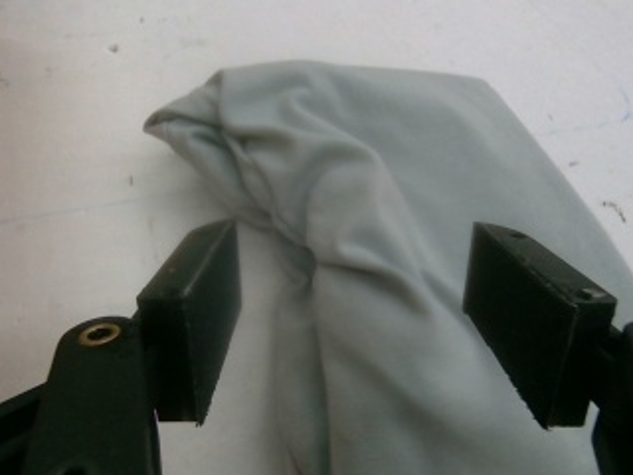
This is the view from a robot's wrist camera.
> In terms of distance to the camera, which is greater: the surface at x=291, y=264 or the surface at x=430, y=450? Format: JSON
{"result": "surface at x=291, y=264"}
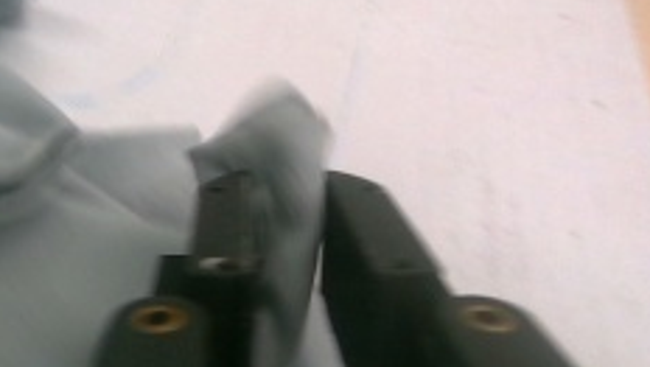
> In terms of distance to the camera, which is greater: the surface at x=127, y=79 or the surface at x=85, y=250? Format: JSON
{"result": "surface at x=127, y=79"}
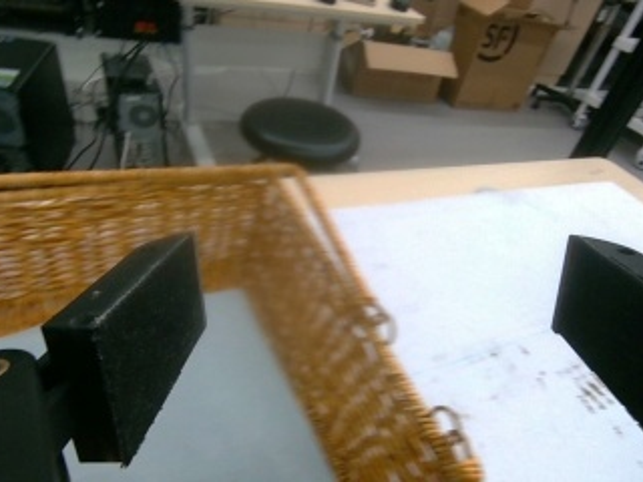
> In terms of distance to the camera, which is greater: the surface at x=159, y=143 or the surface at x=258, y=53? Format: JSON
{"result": "surface at x=258, y=53"}
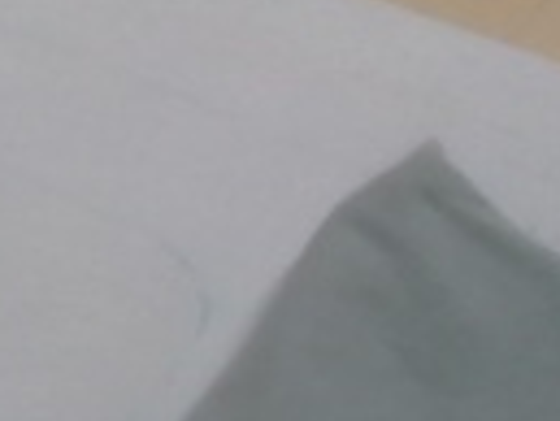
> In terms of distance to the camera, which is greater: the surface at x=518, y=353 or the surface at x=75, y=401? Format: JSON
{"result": "surface at x=518, y=353"}
